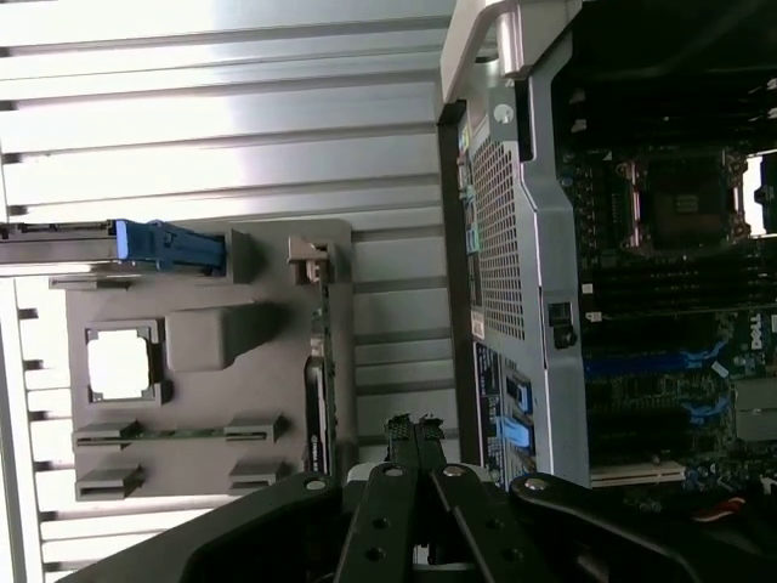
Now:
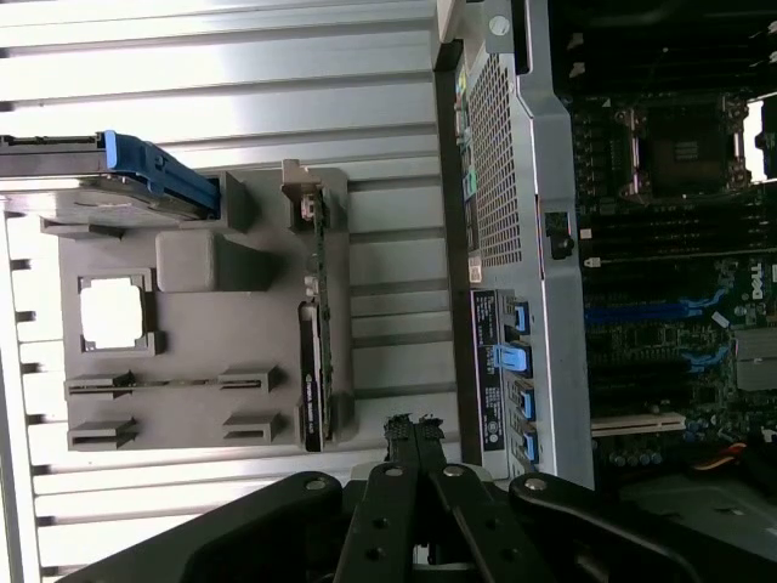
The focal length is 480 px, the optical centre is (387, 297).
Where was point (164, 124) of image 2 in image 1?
[168, 175]
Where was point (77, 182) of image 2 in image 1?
[88, 267]
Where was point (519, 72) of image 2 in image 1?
[522, 159]
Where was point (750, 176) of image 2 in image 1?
[750, 229]
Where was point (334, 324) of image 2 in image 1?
[338, 377]
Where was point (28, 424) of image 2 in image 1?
[35, 471]
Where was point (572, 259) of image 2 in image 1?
[574, 349]
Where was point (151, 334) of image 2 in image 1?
[157, 385]
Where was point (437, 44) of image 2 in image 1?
[441, 101]
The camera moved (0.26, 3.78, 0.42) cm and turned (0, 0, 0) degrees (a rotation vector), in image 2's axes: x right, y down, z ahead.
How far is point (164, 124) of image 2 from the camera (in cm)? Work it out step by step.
Match in image 1: (168, 175)
Lens distortion: small
Without the rotation = (168, 175) rotated by (0, 0, 0) degrees = (168, 175)
Shift in y = 175 - 124 = 51 px
Pixels from centre = 175 - 297 = -122 px
Depth = (focal length * move down - pixels from centre * move ahead) / shift = (480 * 3.78 - (-122) * 0.42) / 51 = (1814.4 - (-51.24)) / 51 = 1865.64 / 51 = 36.6 cm
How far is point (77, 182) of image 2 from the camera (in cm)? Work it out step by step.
Match in image 1: (88, 267)
Lens distortion: small
Without the rotation = (88, 267) rotated by (0, 0, 0) degrees = (88, 267)
Shift in y = 267 - 182 = 85 px
Pixels from centre = 267 - 297 = -30 px
Depth = (focal length * move down - pixels from centre * move ahead) / shift = (480 * 3.78 - (-30) * 0.42) / 85 = (1814.4 - (-12.6)) / 85 = 1827 / 85 = 21.5 cm
